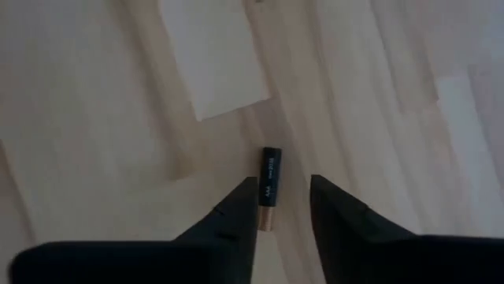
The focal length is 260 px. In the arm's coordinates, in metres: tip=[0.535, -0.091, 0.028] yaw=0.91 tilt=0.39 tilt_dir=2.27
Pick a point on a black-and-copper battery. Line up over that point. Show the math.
Black-and-copper battery: pixel (272, 153)
Spot straight below the gripper: (270, 179)
Offset right in the image ≈ 0.000 m
Offset up in the image ≈ 0.014 m
Image right, in the arm's axes = (cos(yaw), sin(yaw)) = (cos(0.91), sin(0.91)) = (0.614, 0.790)
Image up, in the arm's axes = (-sin(yaw), cos(yaw)) = (-0.790, 0.614)
Move = offset right * image right + offset up * image up = 0.000 * (0.614, 0.790) + 0.014 * (-0.790, 0.614) = (-0.011, 0.009) m
New position = tip + move = (0.535, -0.091) + (-0.011, 0.009) = (0.524, -0.082) m
Length of the move = sqrt((-0.011)^2 + 0.009^2) = 0.014 m
Lined up before moving (within 0.02 m)? 0.014 < 0.02, so yes
